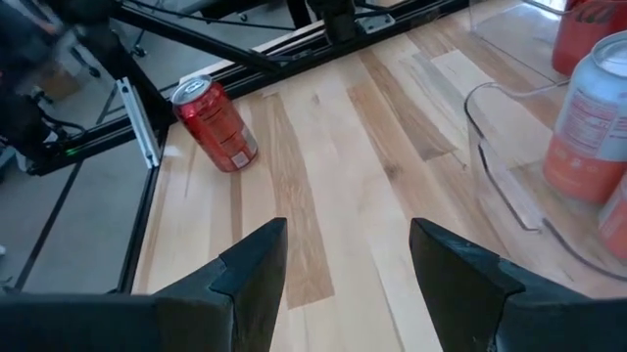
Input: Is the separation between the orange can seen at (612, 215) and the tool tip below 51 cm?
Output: Yes
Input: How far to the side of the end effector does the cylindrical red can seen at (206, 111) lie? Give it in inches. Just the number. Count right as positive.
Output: -5.5
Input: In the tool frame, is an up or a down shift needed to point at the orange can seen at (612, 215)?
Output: down
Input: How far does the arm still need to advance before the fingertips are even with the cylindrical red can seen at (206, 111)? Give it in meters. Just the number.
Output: 0.274
